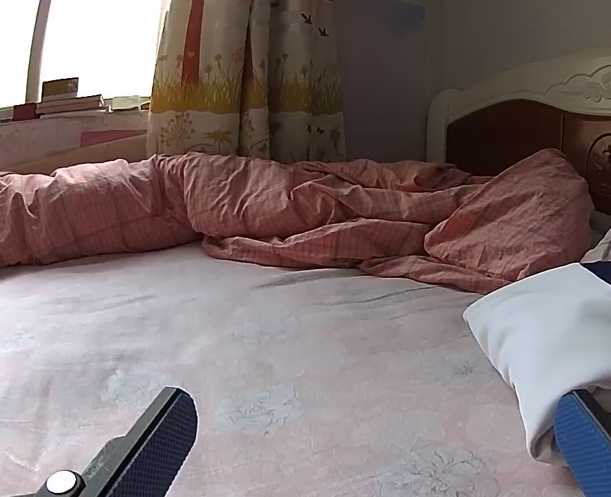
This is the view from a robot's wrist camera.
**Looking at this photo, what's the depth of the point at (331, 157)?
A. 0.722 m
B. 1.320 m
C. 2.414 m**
B. 1.320 m

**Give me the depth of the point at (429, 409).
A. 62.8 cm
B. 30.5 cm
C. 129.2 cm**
B. 30.5 cm

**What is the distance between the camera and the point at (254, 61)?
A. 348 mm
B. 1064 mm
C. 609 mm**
B. 1064 mm

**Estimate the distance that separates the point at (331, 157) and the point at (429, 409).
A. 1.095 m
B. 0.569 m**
A. 1.095 m

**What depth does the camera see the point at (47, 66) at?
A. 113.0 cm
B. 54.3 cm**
A. 113.0 cm

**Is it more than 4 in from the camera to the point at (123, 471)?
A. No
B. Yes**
A. No

